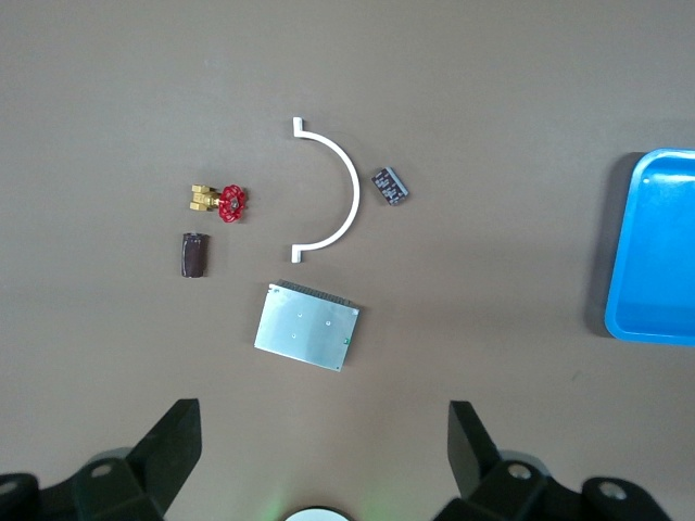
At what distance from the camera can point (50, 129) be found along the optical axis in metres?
0.595

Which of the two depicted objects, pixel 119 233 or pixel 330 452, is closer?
pixel 119 233

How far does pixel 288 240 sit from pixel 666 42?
1.850ft

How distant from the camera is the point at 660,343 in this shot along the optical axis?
1.934 feet

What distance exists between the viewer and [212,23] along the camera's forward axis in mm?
560

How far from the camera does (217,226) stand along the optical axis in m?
0.613

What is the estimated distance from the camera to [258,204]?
1.982ft

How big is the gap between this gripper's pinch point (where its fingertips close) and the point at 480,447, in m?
0.067

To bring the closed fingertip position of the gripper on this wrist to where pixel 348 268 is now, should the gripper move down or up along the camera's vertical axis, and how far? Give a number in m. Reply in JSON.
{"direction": "up", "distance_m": 0.057}

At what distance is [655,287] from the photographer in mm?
601

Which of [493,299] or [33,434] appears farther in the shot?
[33,434]

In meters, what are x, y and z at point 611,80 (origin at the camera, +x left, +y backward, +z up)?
(-0.346, -0.553, 0.245)

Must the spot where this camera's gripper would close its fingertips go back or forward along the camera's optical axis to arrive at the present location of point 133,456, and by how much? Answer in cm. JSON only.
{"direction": "back", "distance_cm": 4.7}

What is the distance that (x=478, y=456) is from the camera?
4.54 inches

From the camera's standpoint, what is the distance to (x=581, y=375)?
633 millimetres

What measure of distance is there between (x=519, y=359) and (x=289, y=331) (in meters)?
0.347

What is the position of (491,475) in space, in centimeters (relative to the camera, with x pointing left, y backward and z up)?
(-3.6, -10.6, -5.4)

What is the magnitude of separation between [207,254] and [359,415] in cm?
34.0

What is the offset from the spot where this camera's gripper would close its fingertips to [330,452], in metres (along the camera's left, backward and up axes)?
(0.022, -0.510, -0.239)

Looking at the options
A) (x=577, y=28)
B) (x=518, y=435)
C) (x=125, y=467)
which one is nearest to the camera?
(x=125, y=467)

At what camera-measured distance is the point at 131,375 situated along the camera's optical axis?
0.663 meters

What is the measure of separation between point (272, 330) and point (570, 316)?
1.432ft

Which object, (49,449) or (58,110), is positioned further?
(49,449)

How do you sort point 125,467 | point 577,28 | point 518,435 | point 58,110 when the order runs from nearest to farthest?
point 125,467 → point 577,28 → point 58,110 → point 518,435

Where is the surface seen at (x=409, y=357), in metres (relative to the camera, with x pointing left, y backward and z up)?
(-0.089, -0.639, -0.140)

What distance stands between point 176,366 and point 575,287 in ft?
2.016

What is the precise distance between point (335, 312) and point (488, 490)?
0.495m
